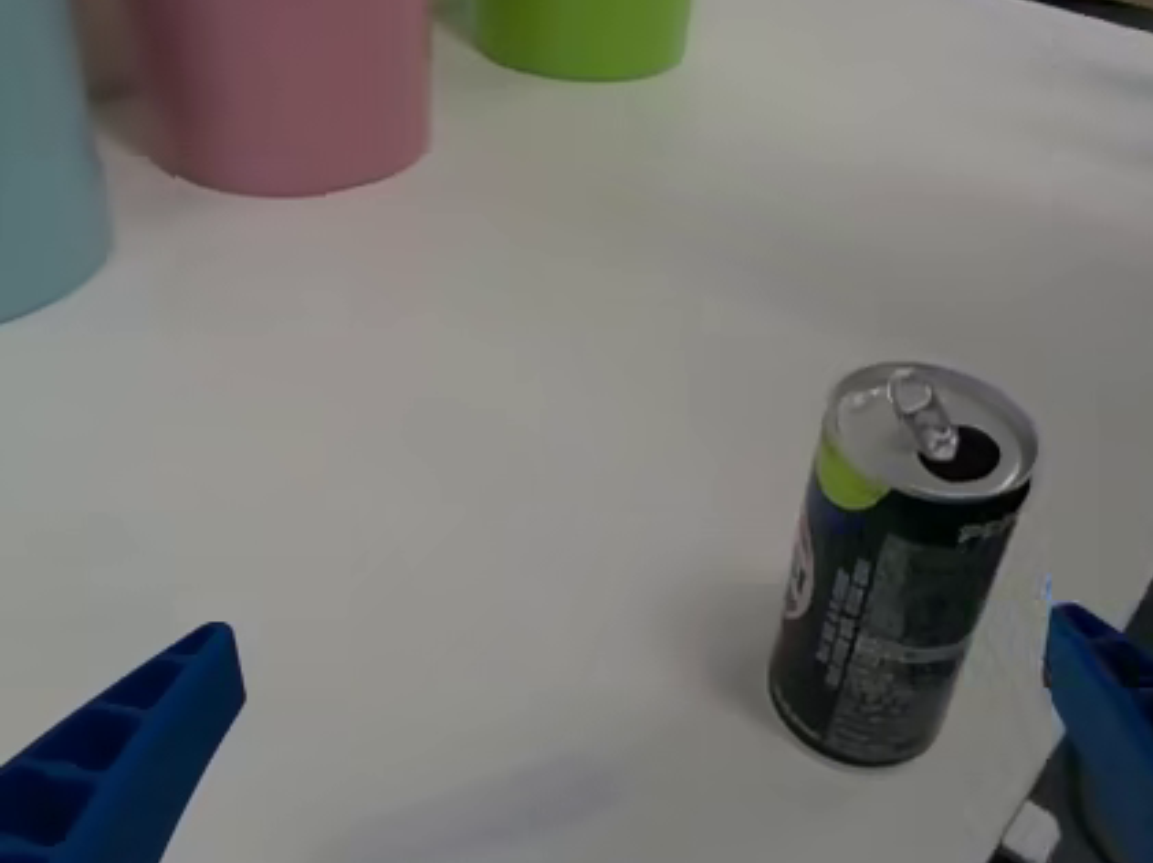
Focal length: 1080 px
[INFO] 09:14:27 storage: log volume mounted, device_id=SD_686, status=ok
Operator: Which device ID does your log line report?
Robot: SD_686
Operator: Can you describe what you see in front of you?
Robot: An opened dark drink can stands on a white surface between my blue gripper fingers, with light blue, pink and green containers further back.
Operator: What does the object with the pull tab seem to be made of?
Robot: It seems to be made of thin metal, probably aluminum.
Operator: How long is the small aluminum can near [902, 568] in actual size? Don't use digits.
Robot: eleven centimetres
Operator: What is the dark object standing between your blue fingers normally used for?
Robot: It is normally used for holding a drink.
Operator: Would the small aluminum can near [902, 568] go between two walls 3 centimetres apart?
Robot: no
